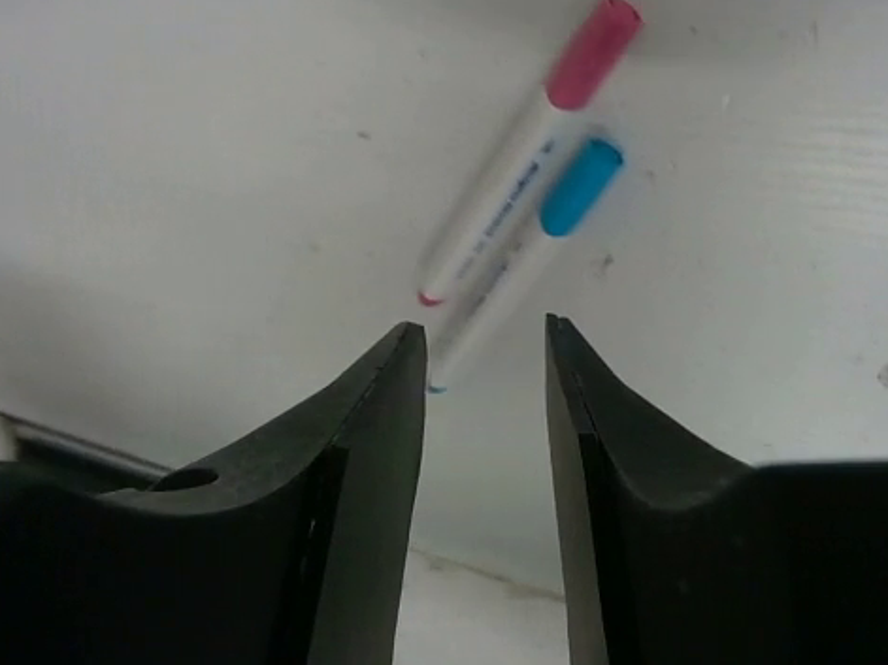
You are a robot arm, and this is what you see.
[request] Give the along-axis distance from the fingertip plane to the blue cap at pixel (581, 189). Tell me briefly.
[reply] Estimated 69 millimeters.
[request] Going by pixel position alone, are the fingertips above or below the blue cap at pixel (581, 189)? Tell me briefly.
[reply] The fingertips appear below the blue cap at pixel (581, 189) in the photo.
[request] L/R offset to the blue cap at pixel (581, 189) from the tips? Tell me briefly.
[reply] About 26 millimeters right, I think.
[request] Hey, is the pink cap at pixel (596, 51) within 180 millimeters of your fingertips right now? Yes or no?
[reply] Yes
